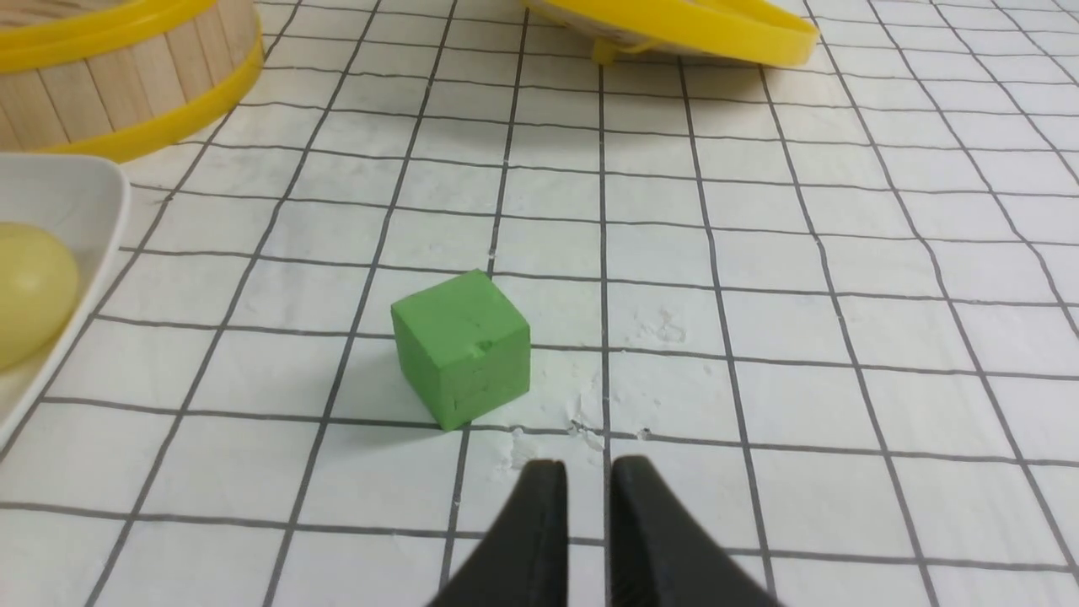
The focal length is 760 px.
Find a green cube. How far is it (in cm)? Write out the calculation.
Location: (463, 348)
Opposite edges: (433, 287), (496, 407)
Size in pixels = sqrt((496 - 433)^2 + (407 - 287)^2) = 136 px
Real size: about 4.7 cm
Depth = focal length * real size / size in pixels = 760 * 4.7 / 136 = 26.3 cm
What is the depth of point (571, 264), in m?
0.328
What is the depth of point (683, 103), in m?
0.432
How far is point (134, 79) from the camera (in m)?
0.347
